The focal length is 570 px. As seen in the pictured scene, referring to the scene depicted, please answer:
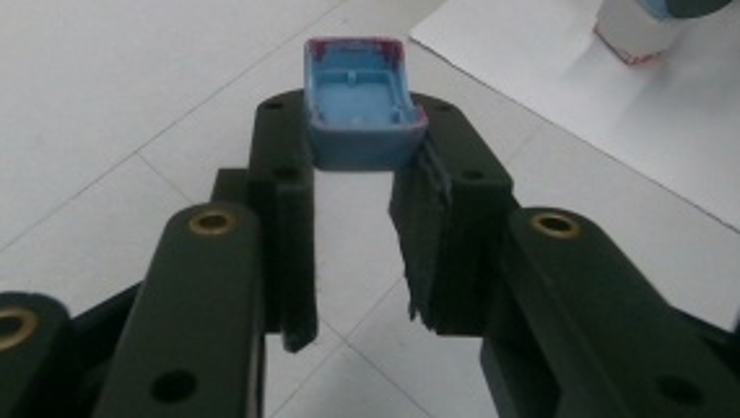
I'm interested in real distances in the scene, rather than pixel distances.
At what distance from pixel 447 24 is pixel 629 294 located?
170 millimetres

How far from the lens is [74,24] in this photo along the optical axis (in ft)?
0.681

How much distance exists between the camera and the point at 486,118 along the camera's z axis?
0.194 m

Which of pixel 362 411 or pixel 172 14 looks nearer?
pixel 362 411

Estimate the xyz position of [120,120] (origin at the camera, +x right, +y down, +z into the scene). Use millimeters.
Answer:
(-85, -30, 184)

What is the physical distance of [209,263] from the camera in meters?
0.068

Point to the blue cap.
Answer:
(362, 118)

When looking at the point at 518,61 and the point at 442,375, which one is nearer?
the point at 442,375

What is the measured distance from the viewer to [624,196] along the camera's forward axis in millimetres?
180

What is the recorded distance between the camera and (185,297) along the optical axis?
62mm

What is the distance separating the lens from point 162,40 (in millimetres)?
205

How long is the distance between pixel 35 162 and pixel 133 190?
1.43 inches

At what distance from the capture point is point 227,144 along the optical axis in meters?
0.181

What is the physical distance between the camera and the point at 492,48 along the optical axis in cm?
21.1

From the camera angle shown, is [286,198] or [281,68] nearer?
[286,198]

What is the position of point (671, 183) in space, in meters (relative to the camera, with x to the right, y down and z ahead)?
(0.092, -0.008, 0.183)

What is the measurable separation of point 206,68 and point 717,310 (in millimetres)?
176

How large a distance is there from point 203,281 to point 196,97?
0.142 metres
